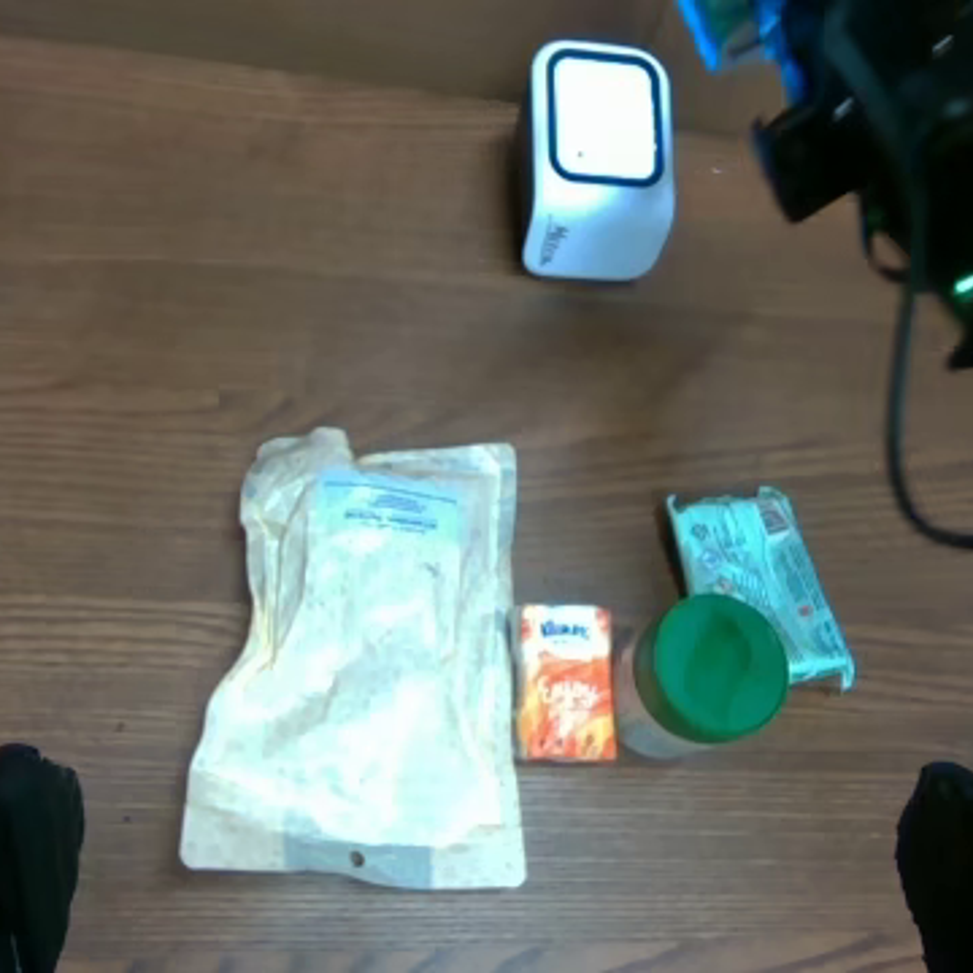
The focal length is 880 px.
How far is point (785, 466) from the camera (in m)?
0.55
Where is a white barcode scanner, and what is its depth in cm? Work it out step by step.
Pixel: (595, 112)
Edges: (522, 160), (671, 160)
Size in pixels = 671 - 522 = 149 px
True size ≈ 9.2 cm
Depth = focal length * true size / size in pixels = 880 * 9.2 / 149 = 54.3 cm
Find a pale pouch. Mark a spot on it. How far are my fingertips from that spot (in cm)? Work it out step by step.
Where the fingertips would meet: pixel (473, 799), depth ≈ 9.5 cm
Pale pouch: pixel (355, 758), depth ≈ 40.6 cm
Forward = object depth - fingertip depth = 40.6 - 9.5 = 31.1 cm
Right of the fingertips ≈ -5.8 cm
Down from the fingertips ≈ 9.1 cm
Straight-line distance = sqrt(forward^2 + right^2 + down^2) = sqrt(31.1^2 + (-5.8)^2 + 9.1^2) = 32.9 cm
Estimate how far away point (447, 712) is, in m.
0.42
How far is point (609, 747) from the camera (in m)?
0.43
